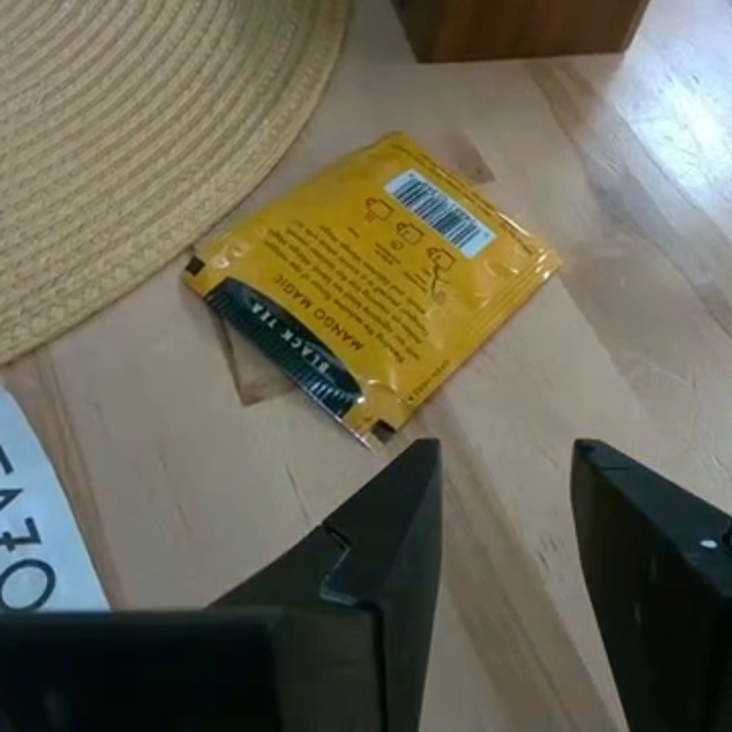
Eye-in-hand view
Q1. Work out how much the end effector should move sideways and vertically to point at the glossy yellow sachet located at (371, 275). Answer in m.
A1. left: 0.032m and up: 0.020m

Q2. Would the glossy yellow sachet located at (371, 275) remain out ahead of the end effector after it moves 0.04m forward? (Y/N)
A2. Y

